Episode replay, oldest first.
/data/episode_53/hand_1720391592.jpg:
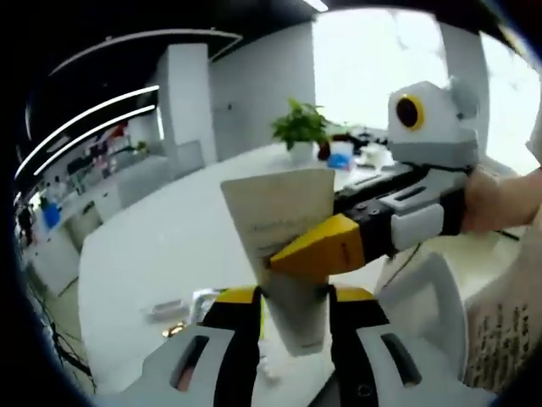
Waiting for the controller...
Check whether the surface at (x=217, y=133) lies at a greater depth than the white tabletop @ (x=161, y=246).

yes

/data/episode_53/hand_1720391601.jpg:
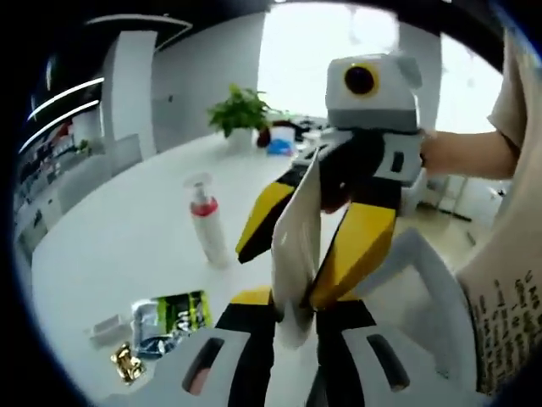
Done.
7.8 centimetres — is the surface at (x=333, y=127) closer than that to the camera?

no

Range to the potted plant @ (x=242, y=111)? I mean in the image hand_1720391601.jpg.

~82 centimetres

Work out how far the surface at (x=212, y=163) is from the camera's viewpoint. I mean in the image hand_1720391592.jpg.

~288 centimetres

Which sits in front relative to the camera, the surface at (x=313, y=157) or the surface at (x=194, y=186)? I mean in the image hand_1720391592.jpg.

the surface at (x=194, y=186)

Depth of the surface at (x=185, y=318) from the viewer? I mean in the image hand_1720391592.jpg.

~27 centimetres

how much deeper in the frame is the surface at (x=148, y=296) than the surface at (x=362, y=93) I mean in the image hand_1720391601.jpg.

~12 centimetres

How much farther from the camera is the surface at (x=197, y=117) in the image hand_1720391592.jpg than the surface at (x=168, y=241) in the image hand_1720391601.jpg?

190 centimetres

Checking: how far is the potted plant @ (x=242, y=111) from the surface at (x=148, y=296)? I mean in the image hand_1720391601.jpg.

~89 centimetres

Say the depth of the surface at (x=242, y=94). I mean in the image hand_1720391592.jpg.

~253 centimetres

